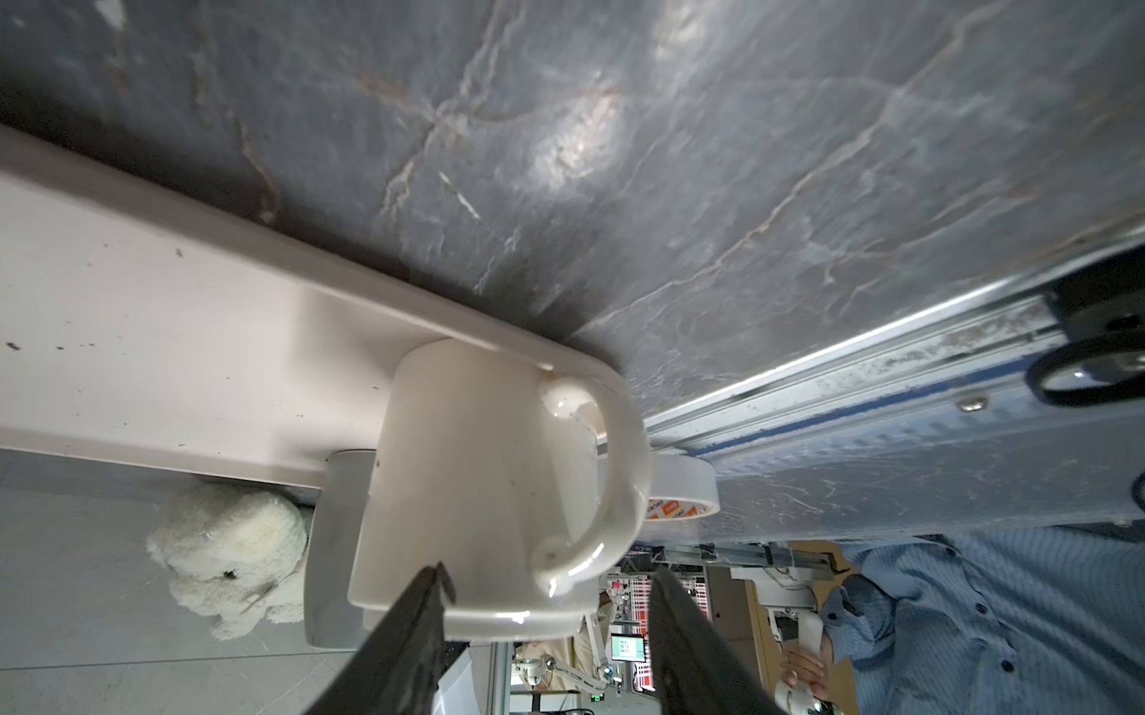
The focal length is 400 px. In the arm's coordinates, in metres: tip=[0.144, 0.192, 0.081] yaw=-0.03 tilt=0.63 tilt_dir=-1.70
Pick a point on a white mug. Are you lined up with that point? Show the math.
White mug: at (483, 480)
Going straight down, the gripper lands at: (558, 312)
Error right in the picture: about -0.019 m
Error up in the picture: about -0.009 m
Picture right, in the arm's axes = (cos(yaw), sin(yaw)) = (cos(-0.03), sin(-0.03)) = (1.000, -0.030)
Picture up, in the arm's axes = (-sin(yaw), cos(yaw)) = (0.030, 1.000)
Move = error right * picture right + error up * picture up = -0.019 * (1.000, -0.030) + (-0.009) * (0.030, 1.000) = (-0.019, -0.008) m
Goal = tip + move = (0.144, 0.192) + (-0.019, -0.008) = (0.125, 0.184) m
Length of the move = sqrt((-0.019)^2 + (-0.008)^2) = 0.021 m
Lined up (within 0.02 m)? 0.021 >= 0.02, so no
